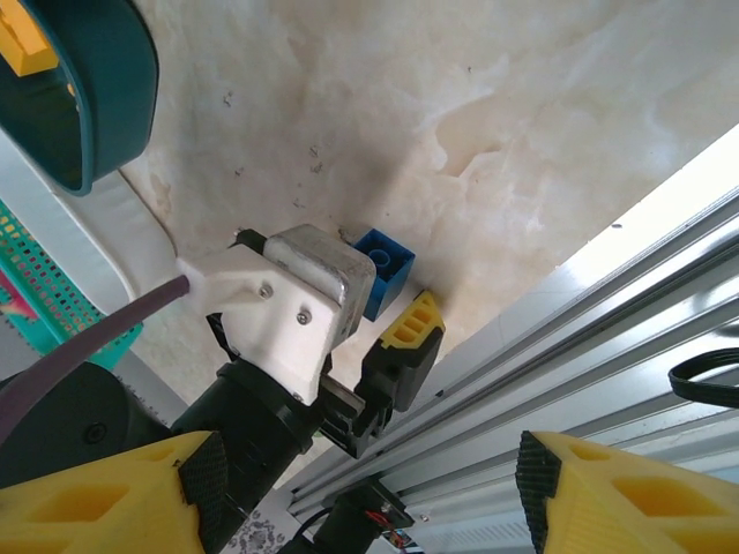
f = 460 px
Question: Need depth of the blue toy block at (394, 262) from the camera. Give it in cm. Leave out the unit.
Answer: 26.8

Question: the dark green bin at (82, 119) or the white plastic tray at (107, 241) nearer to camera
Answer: dark green bin

